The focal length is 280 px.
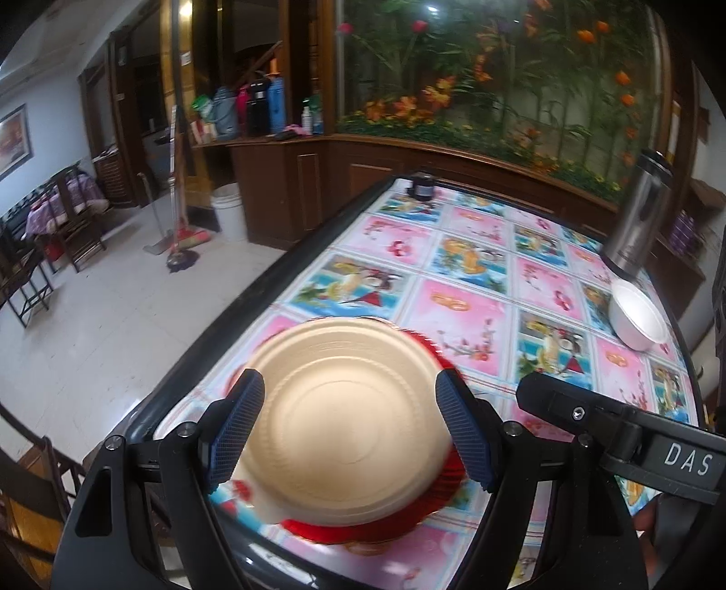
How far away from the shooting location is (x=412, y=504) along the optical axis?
5.81 inches

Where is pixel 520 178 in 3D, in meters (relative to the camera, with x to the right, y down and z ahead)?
(0.797, -0.554, 1.037)

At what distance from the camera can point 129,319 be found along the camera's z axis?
4.292 feet

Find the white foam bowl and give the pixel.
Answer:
[637, 320]

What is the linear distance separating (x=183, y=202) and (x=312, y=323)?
86.95 inches

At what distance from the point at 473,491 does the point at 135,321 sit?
1771 millimetres

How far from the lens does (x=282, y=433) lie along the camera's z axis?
0.613 ft

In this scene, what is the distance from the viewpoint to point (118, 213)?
8.562 ft

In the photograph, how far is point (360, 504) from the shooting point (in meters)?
0.124

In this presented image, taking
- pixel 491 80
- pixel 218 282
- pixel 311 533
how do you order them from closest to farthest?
1. pixel 311 533
2. pixel 491 80
3. pixel 218 282

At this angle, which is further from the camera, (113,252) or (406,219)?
(113,252)

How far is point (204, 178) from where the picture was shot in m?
1.762

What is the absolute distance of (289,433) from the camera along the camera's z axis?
18.8 centimetres

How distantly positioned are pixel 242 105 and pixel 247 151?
37.4 centimetres

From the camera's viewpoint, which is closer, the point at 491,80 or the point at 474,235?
the point at 474,235

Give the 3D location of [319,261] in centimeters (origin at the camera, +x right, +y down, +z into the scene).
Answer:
(-4.5, -5.4, 41.7)

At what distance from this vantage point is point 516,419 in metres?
0.224

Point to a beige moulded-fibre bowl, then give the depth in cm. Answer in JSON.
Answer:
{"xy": [345, 417], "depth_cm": 19.7}

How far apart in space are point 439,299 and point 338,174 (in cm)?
129.9
